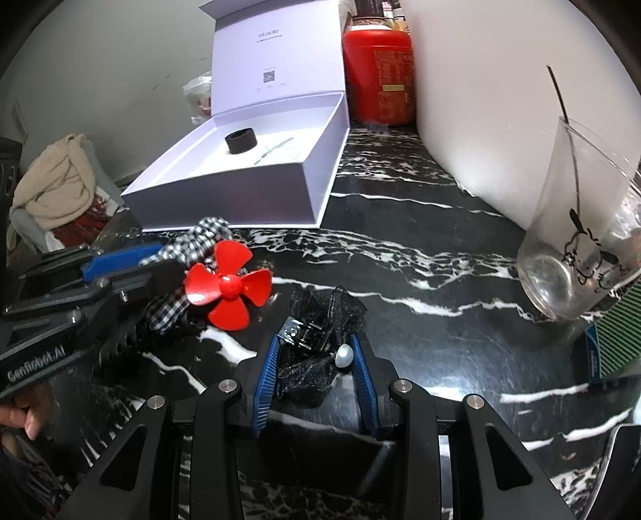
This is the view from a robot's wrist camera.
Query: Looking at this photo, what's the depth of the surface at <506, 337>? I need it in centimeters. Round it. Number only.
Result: 11
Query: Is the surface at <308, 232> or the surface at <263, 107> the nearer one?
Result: surface at <308, 232>
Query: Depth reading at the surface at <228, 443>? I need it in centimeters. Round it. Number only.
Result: 5
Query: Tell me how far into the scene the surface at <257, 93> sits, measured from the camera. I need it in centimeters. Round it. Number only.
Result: 30
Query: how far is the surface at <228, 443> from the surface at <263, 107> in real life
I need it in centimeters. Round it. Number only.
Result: 39
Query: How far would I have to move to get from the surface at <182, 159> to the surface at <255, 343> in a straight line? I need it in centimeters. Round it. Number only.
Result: 29
